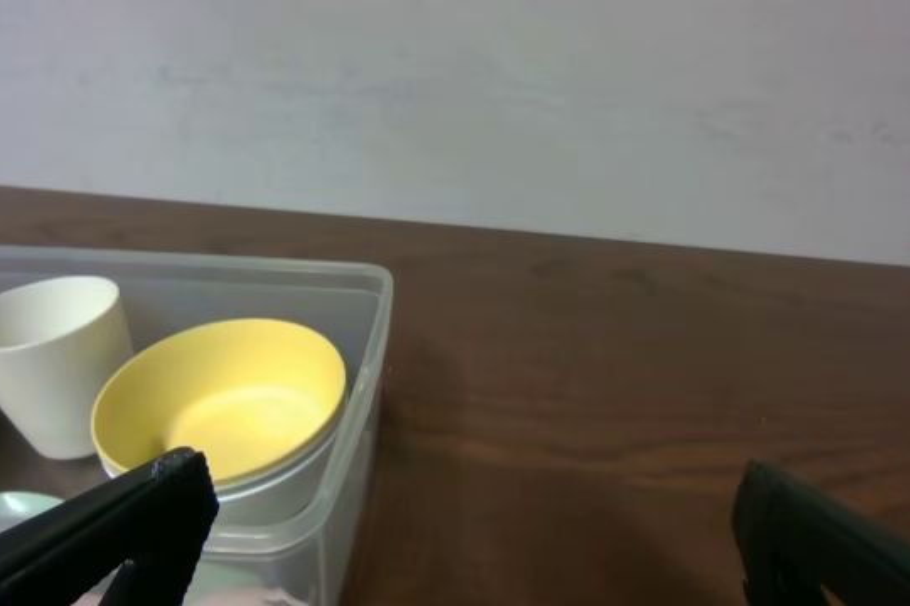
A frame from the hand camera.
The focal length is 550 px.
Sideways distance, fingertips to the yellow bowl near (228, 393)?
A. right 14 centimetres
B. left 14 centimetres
B
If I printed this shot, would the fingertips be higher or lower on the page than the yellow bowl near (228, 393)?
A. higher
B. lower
B
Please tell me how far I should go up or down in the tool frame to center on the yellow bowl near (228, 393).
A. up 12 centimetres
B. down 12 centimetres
B
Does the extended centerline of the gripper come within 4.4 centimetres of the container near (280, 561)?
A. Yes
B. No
B
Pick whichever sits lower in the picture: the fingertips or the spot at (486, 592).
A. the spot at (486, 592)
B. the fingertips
A
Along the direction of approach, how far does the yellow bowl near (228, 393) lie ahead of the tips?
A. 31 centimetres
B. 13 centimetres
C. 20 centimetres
C
